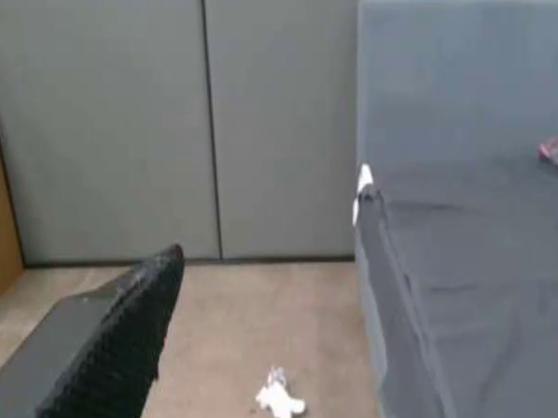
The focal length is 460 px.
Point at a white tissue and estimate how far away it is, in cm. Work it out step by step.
Location: (274, 397)
Edge pixels: (266, 382), (293, 416)
Size in the image = sqrt((293 - 266)**2 + (416 - 382)**2) = 43 px
Actual size ~ 9.1 cm
Distance from the camera = focal length * actual size / size in the image = 460 * 9.1 / 43 = 97.3 cm
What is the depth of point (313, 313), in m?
1.17
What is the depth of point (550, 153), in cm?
101.0
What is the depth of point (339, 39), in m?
1.22
